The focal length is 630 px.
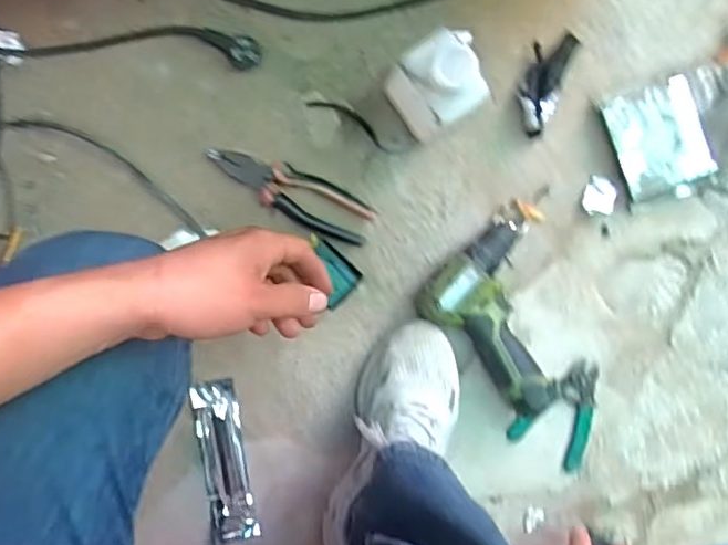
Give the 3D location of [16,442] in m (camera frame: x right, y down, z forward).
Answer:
(-0.215, 0.105, 0.387)

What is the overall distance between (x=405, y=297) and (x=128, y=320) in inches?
16.23

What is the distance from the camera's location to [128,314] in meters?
0.349

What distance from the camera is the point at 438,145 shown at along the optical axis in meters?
0.728

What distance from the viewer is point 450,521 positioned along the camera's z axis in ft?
1.551

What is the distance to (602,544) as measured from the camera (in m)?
0.688

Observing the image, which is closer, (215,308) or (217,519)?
(215,308)

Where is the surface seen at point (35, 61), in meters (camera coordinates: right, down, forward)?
(-0.343, -0.221, 0.656)

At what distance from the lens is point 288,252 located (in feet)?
1.406

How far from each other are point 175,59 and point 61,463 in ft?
1.444

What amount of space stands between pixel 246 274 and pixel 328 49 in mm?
406

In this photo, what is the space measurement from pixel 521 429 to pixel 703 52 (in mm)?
504

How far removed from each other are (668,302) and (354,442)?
414 mm

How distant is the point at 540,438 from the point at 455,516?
0.301 metres

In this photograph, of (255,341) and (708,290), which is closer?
(255,341)

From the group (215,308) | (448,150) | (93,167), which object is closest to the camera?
(215,308)

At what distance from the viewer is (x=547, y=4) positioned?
0.741m

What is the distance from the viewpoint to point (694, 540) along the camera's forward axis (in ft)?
2.508

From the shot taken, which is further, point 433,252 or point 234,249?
point 433,252

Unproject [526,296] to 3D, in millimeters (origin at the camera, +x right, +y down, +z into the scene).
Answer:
(192, 29, 751)

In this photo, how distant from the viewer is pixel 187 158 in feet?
2.228

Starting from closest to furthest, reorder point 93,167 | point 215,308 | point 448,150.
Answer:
1. point 215,308
2. point 93,167
3. point 448,150

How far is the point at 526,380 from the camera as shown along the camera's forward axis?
2.274 feet
